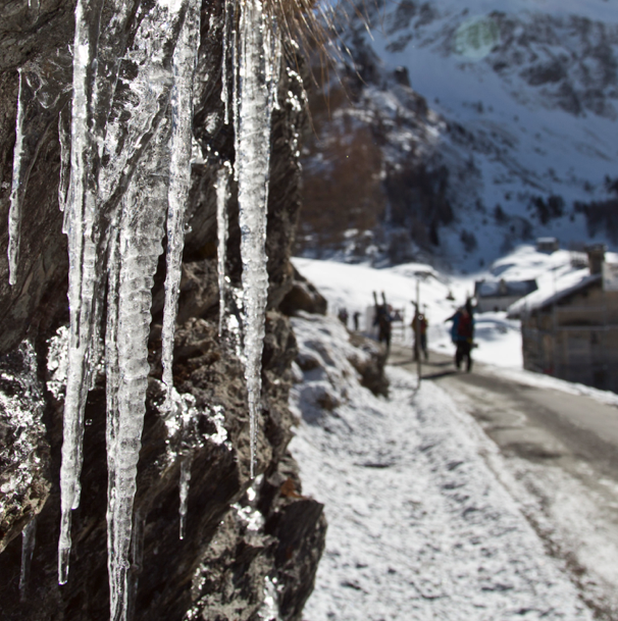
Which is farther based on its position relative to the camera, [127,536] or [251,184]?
[251,184]

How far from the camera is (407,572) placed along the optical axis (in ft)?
12.4

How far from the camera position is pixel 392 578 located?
368 centimetres

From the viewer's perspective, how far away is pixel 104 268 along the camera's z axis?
1707 mm

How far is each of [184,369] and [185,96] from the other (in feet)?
4.27

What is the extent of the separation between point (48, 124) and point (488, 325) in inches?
1366

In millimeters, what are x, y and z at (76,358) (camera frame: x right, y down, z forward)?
(-682, 141, 1553)

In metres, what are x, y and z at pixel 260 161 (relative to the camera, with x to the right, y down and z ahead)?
(-0.21, -0.64, 2.27)

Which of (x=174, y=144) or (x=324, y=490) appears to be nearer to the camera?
(x=174, y=144)

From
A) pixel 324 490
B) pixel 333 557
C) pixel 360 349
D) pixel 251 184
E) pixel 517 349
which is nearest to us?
pixel 251 184

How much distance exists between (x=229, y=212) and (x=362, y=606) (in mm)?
2580

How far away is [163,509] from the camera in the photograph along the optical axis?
2.28 meters

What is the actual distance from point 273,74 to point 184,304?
118 centimetres

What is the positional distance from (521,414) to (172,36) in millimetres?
7539

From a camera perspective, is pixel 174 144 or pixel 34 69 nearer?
pixel 34 69

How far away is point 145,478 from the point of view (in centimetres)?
205

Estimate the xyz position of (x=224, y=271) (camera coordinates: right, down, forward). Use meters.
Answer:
(-0.46, -0.21, 2.90)

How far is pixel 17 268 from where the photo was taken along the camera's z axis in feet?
5.39

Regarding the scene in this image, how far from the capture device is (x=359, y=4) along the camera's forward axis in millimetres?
2660

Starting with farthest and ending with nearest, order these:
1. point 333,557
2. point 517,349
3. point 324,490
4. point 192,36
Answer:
point 517,349 → point 324,490 → point 333,557 → point 192,36

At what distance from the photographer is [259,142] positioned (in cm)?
228

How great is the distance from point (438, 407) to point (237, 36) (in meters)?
6.98

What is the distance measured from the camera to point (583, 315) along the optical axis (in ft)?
62.3
